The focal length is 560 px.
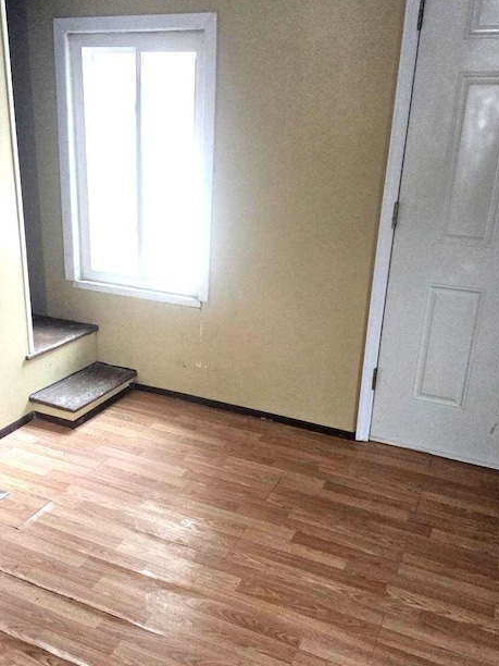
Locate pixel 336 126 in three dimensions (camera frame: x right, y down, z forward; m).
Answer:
(0.39, -0.93, 2.55)

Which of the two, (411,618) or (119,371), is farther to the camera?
(119,371)

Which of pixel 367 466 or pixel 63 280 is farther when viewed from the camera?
pixel 63 280

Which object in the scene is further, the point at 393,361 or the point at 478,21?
the point at 393,361

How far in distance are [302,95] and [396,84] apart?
1.35 feet

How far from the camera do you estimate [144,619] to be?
1750 mm

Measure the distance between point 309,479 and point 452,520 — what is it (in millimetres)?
620

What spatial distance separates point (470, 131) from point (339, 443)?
5.17 feet

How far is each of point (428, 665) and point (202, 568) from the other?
78 centimetres

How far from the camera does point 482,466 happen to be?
108 inches

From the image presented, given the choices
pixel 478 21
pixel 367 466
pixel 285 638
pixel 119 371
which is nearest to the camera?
pixel 285 638

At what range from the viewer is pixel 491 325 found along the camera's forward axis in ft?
8.42

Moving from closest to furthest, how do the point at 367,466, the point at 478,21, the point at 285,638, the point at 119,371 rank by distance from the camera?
1. the point at 285,638
2. the point at 478,21
3. the point at 367,466
4. the point at 119,371

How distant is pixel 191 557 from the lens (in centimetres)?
203

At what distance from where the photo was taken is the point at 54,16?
9.50 ft

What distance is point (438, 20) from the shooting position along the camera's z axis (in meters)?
2.33

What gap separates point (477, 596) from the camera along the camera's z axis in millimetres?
1943

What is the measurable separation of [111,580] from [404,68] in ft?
7.64

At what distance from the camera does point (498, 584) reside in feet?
6.57

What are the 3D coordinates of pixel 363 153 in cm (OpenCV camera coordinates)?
(51, -81, 254)

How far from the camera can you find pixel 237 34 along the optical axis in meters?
2.60

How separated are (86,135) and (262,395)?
1.72 meters

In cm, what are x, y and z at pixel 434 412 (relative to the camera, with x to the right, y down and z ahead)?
(90, 39, 277)
